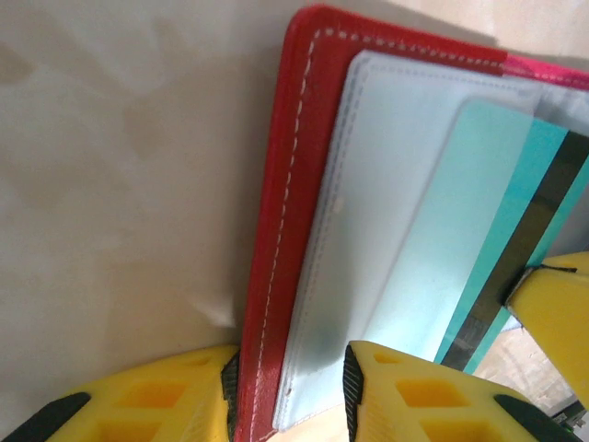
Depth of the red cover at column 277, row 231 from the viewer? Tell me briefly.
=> Depth: 7.0 cm.
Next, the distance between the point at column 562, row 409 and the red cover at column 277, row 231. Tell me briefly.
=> About 52.1 cm, straight-line.
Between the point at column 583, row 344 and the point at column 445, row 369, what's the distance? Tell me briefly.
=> Roughly 5.3 cm in a straight line.
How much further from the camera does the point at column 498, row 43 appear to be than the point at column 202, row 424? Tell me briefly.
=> Just about 2.1 cm.
